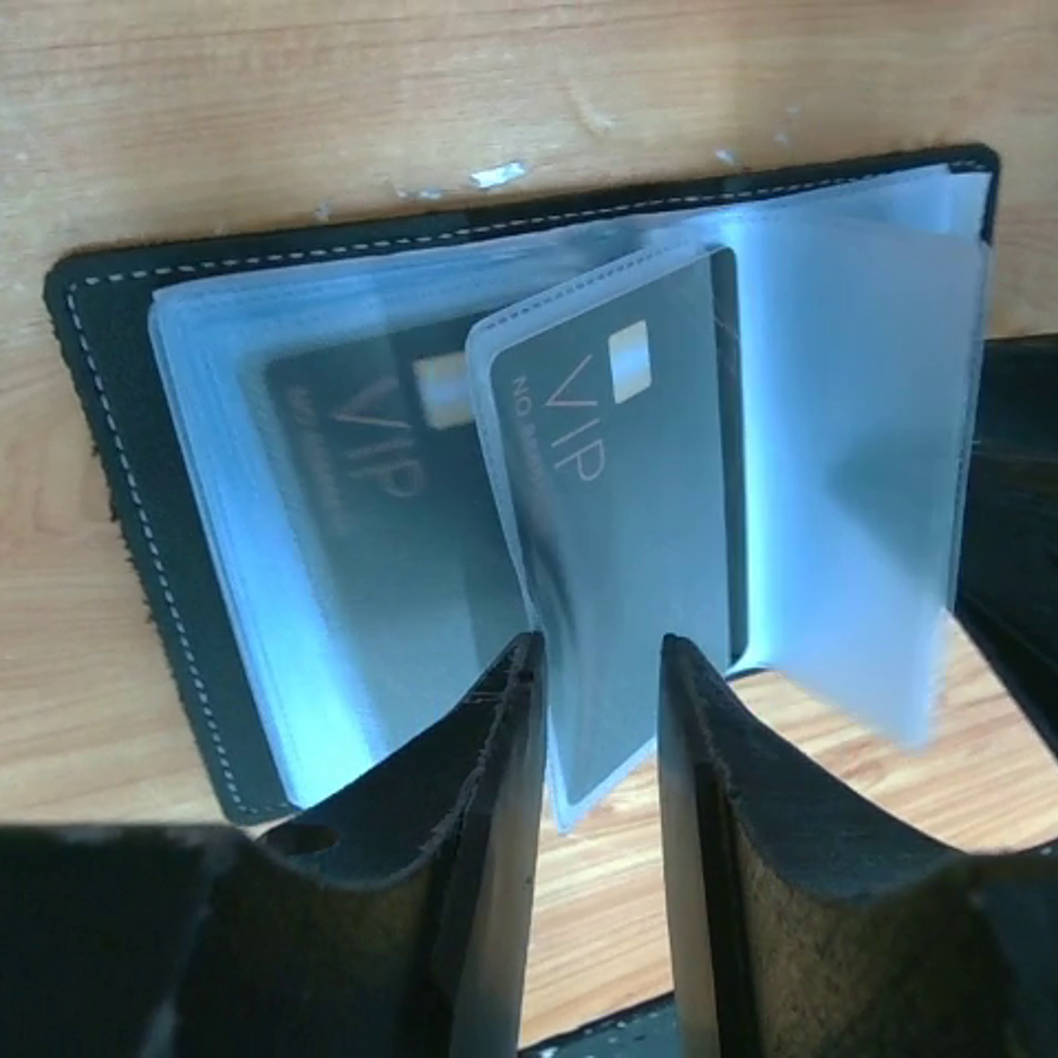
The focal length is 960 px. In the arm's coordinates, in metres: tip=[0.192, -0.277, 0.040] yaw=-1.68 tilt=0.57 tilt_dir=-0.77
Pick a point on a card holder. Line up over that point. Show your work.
Card holder: pixel (232, 336)
Spot straight below the gripper: (572, 608)
Gap right in the picture: about -0.047 m
Gap up in the picture: about 0.046 m
Picture right, in the arm's axes = (cos(yaw), sin(yaw)) = (cos(-1.68), sin(-1.68)) = (-0.109, -0.994)
Picture up, in the arm's axes = (-sin(yaw), cos(yaw)) = (0.994, -0.109)
Move = gap right * picture right + gap up * picture up = -0.047 * (-0.109, -0.994) + 0.046 * (0.994, -0.109) = (0.051, 0.042) m
Goal = tip + move = (0.192, -0.277) + (0.051, 0.042) = (0.243, -0.235) m
Distance to move = sqrt(0.051^2 + 0.042^2) = 0.066 m
Already lined up (within 0.02 m)? 0.066 >= 0.02, so no
